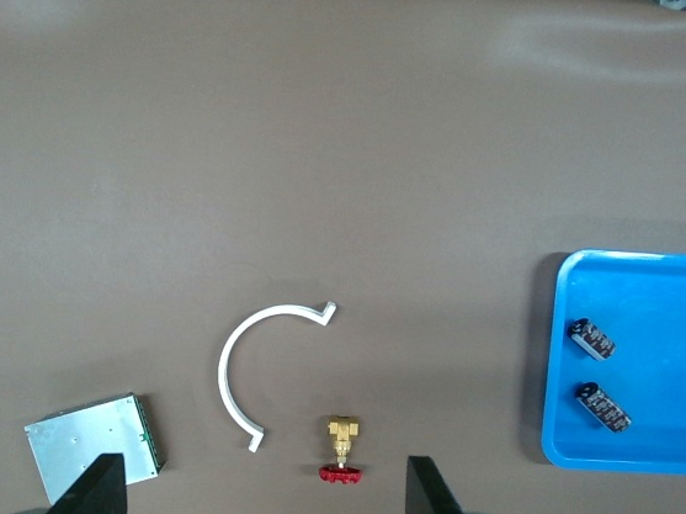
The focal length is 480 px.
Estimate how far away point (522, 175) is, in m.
0.575
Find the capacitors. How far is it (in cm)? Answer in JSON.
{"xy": [594, 339], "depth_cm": 55.7}
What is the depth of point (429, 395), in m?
0.588
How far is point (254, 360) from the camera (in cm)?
57.9
